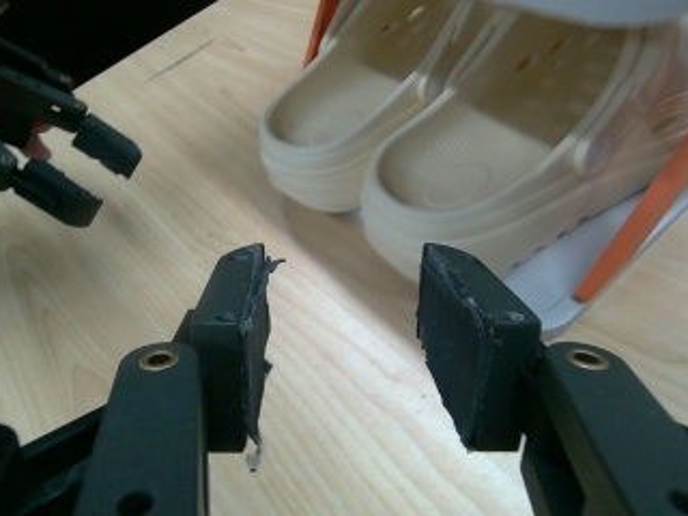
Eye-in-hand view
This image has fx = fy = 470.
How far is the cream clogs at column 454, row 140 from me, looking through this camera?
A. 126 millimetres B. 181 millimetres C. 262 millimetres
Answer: C. 262 millimetres
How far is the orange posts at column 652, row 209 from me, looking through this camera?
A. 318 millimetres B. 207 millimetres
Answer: B. 207 millimetres
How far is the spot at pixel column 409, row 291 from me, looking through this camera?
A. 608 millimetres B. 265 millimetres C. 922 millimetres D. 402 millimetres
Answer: B. 265 millimetres
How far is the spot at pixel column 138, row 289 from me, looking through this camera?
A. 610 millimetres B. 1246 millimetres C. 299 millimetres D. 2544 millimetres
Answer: C. 299 millimetres
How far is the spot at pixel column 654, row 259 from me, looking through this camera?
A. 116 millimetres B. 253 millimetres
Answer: B. 253 millimetres
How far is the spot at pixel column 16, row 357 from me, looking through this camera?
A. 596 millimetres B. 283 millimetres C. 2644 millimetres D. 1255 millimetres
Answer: B. 283 millimetres
